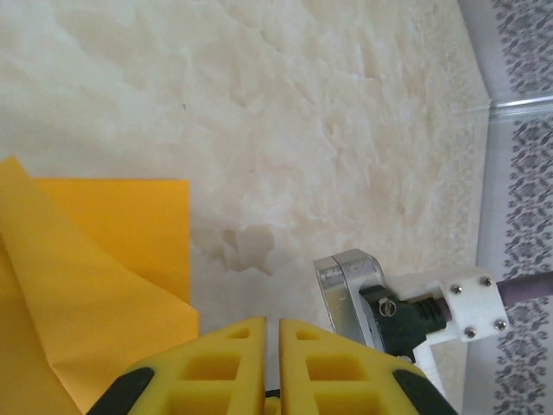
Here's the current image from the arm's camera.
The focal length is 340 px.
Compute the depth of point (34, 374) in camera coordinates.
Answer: Seen from the camera, point (34, 374) lies at a depth of 0.11 m.
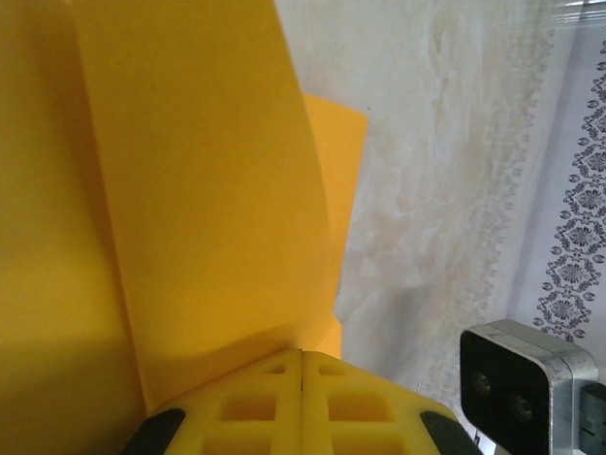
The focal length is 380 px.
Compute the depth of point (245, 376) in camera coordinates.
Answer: Seen from the camera, point (245, 376) lies at a depth of 0.08 m.
